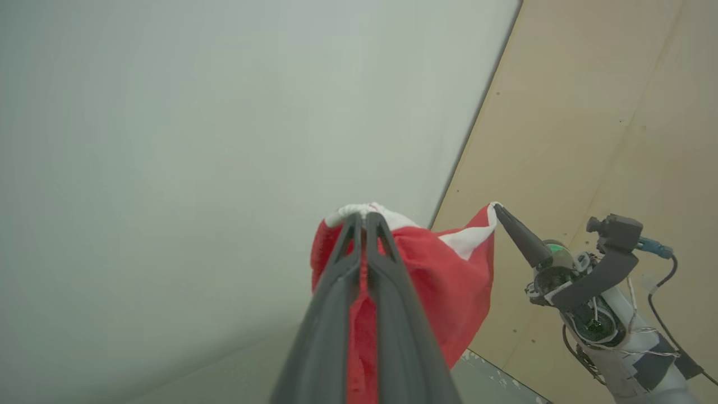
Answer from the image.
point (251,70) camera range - 21.2 inches
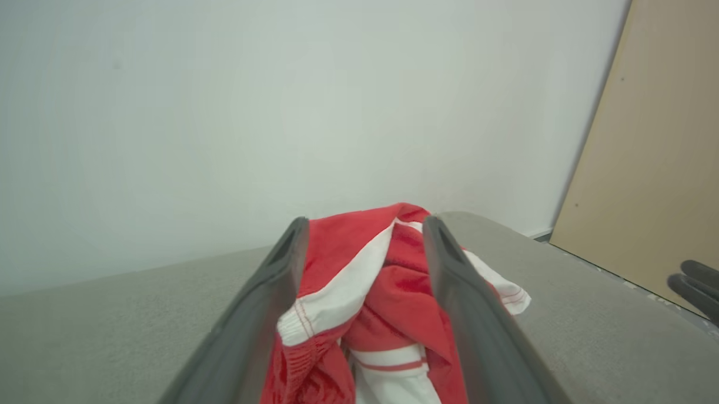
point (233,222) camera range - 22.3 inches
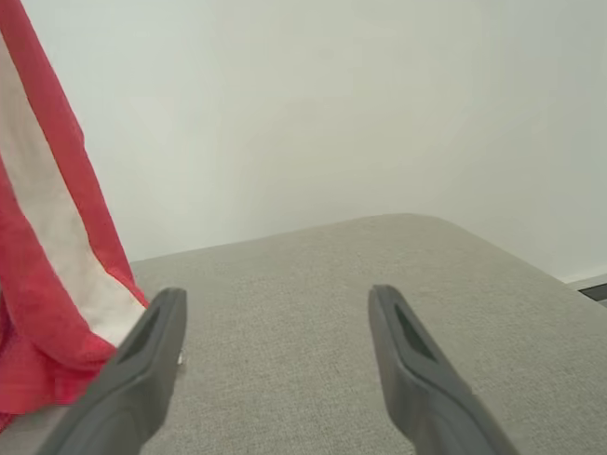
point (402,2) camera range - 27.8 inches
